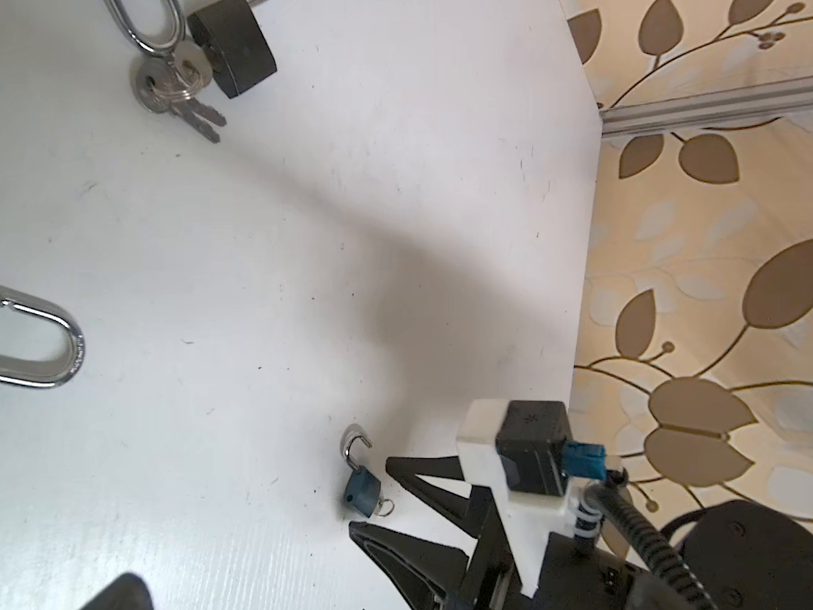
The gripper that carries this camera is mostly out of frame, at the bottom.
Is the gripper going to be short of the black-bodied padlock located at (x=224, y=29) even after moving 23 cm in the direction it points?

no

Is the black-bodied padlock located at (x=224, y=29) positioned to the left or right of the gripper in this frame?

Left.

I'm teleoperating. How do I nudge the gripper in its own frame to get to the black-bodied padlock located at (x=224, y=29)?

Left by 6.8 cm, up by 10.5 cm and forward by 17.3 cm.

